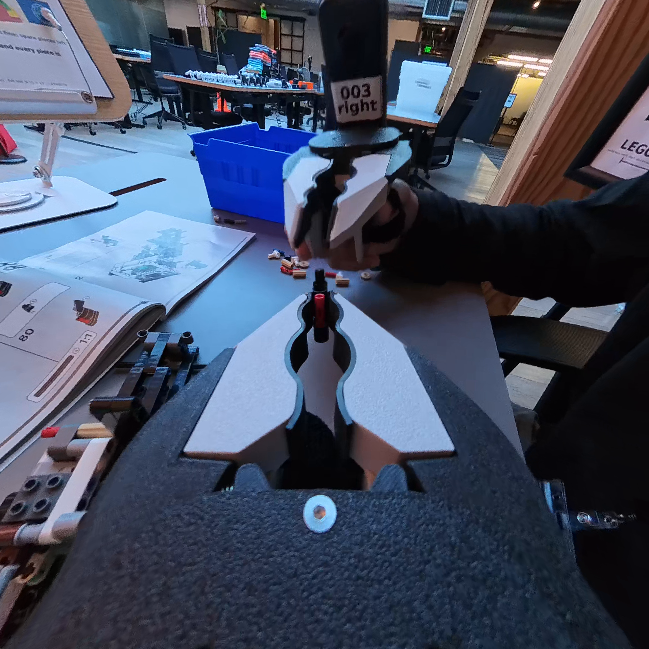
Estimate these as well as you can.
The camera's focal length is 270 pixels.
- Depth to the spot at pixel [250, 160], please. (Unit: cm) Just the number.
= 37.9
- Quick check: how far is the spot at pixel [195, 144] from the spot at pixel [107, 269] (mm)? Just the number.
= 222
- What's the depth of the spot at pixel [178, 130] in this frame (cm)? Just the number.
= 414.7
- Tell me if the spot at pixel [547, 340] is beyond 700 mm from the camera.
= Nope
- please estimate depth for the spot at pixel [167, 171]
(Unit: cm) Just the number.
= 56.9
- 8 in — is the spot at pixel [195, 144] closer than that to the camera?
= Nope
